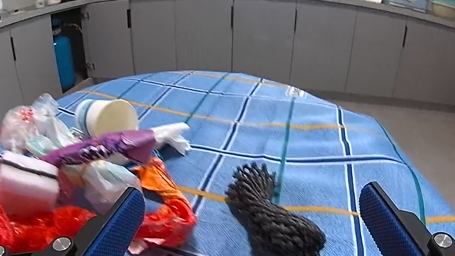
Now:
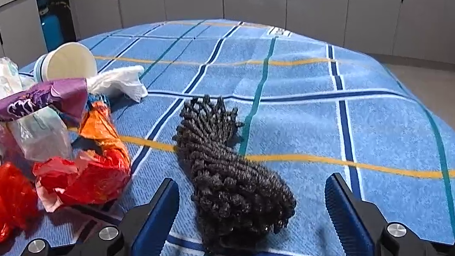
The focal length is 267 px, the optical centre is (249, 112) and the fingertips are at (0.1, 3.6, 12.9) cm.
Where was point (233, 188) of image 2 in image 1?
[294, 233]
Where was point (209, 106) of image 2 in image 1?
[256, 170]
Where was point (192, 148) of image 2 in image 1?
[250, 204]
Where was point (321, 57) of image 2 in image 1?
[332, 122]
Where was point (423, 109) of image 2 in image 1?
[411, 171]
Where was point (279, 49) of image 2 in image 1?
[297, 112]
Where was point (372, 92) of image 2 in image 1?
[372, 158]
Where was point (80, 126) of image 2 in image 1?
[140, 178]
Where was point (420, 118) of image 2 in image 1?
[407, 178]
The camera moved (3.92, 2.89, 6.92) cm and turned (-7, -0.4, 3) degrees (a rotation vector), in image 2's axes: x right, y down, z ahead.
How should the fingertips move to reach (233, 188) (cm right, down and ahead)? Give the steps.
In image 1: (294, 233)
Lens distortion: too large to triangulate
Depth ≈ 11.4 cm
Right of the camera ≈ -0.7 cm
Down from the camera ≈ 3.4 cm
From the fingertips = (right, down, depth) − fingertips = (-0.7, 3.4, 11.4) − (0.1, 3.6, 12.9) = (-0.8, -0.2, -1.5) cm
Between the fingers? yes
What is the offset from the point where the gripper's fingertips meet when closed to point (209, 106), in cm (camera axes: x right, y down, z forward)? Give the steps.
In image 1: (256, 170)
Lens distortion: small
Corrected for the turn = (256, 170) rotated by (7, 0.4, -3) degrees = (260, 136)
Parallax in x = 260 − 209 = 51 px
Pixels from centre = 260 − 249 = 11 px
Depth = (focal length × move right − pixels from centre × move ahead) ÷ parallax = (267 × 3.92 − 11 × 6.92) ÷ 51 = (1046.64 − 76.12) ÷ 51 = 970.52 ÷ 51 = 19.0 cm
Right of the camera = (x − centre x) × depth ÷ focal length = (209 − 249) × 19.0 ÷ 267 = -2.8 cm
Down from the camera = (y − centre y) × depth ÷ focal length = (106 − 112) × 19.0 ÷ 267 = -0.4 cm
From the fingertips = (right, down, depth) − fingertips = (-2.8, -0.4, 19.0) − (0.1, 3.6, 12.9) = (-2.9, -4.0, 6.1) cm
Between the fingers? no
